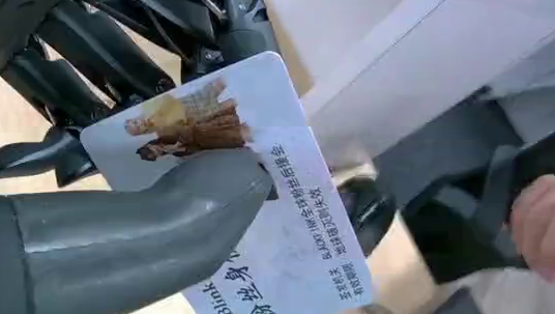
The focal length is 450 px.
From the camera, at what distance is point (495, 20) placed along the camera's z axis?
26.9cm

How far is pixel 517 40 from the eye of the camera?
32.2 centimetres

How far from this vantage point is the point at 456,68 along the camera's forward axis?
0.323 metres

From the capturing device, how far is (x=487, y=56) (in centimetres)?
32.5
